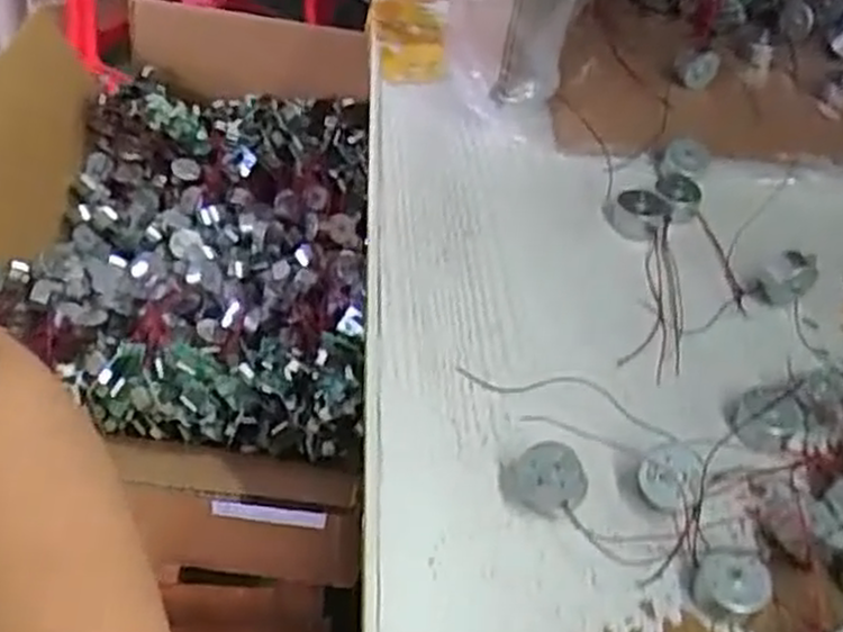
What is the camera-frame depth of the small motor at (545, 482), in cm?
32.1
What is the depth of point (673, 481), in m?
0.317
